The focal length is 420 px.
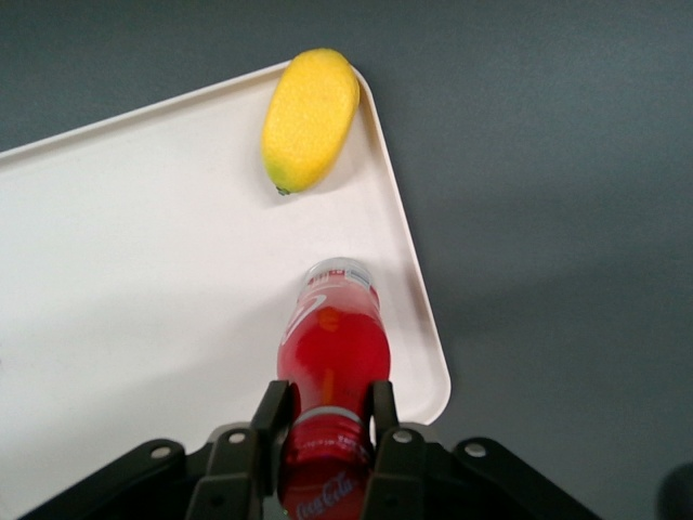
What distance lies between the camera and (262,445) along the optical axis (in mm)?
114

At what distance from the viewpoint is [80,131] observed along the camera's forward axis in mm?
265

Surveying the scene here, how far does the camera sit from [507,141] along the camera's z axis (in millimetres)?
280

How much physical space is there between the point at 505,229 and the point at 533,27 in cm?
13.1

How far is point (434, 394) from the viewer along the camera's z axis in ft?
1.00

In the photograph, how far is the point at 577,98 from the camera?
0.904ft

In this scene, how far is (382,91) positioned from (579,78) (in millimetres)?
131

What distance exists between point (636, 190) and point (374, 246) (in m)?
0.19

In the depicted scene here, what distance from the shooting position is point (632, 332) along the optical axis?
11.96 inches

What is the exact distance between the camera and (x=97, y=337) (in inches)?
11.38

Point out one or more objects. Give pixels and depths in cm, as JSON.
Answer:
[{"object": "small red coke bottle", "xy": [331, 353], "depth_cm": 15.5}]

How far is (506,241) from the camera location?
0.955 ft

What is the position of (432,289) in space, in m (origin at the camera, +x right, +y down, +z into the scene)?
(0.058, 0.021, 0.296)

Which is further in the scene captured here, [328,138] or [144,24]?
[144,24]

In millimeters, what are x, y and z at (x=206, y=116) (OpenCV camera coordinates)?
(-94, -94, 270)

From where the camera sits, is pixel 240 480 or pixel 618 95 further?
pixel 618 95

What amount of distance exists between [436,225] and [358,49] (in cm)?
12.6

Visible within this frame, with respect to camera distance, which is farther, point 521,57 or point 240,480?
point 521,57
